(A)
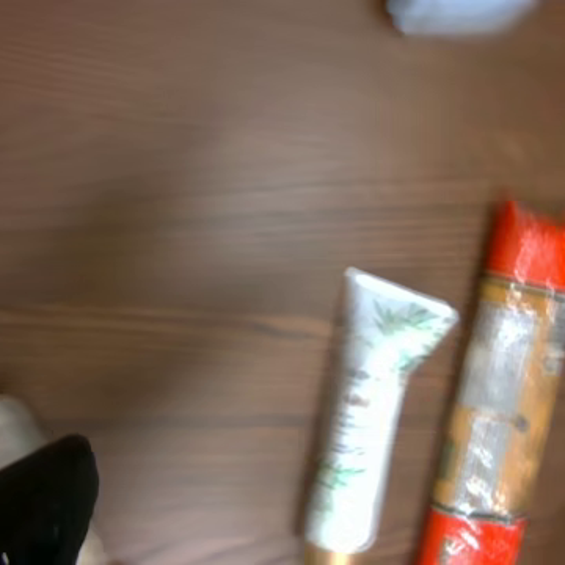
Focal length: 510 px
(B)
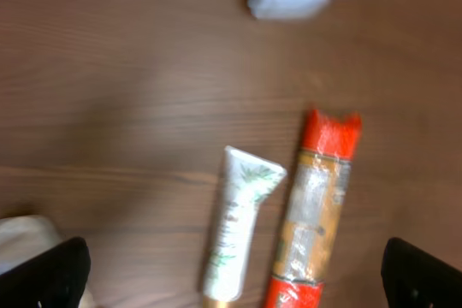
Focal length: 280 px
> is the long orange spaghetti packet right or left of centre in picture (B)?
right
